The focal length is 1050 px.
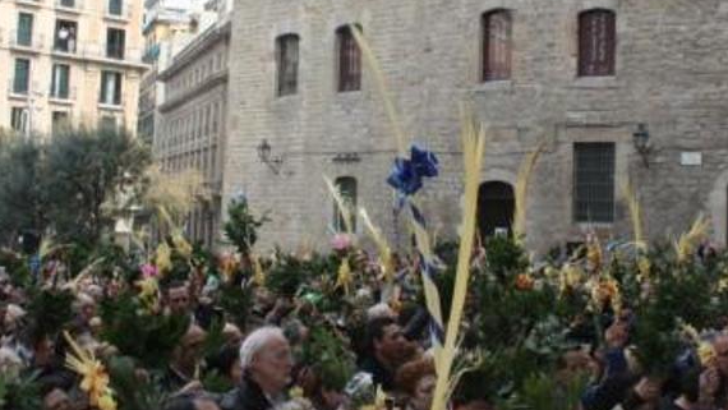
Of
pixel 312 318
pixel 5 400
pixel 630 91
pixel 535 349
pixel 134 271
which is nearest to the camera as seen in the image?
pixel 5 400

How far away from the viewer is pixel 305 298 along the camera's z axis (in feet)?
34.4

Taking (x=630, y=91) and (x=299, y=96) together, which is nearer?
(x=630, y=91)

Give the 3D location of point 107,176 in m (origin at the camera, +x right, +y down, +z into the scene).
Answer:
(-7.70, -0.84, 31.87)

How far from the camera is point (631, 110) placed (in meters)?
22.0

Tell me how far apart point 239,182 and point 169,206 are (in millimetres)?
12201

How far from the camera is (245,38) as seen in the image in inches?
1169

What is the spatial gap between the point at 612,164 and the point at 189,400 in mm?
18928

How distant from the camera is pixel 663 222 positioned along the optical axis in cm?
2135

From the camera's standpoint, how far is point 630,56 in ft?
72.2

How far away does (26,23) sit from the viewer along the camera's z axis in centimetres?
5793

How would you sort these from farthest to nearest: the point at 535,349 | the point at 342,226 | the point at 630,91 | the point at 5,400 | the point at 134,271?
the point at 342,226
the point at 630,91
the point at 134,271
the point at 535,349
the point at 5,400

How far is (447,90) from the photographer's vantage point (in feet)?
81.1

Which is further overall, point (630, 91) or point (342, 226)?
point (342, 226)

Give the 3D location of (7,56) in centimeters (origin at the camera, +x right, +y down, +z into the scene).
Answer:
(-1922, -797, 5730)

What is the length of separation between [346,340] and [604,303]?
11.6ft

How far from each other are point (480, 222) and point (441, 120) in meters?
2.58

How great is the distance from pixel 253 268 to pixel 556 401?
1012 centimetres

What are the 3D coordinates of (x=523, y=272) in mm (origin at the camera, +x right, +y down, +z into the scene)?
(1776, 756, 11678)

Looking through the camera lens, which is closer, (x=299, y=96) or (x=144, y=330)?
(x=144, y=330)

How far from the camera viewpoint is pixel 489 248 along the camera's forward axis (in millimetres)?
12004

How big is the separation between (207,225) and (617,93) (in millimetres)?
29699

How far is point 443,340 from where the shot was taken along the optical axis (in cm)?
439
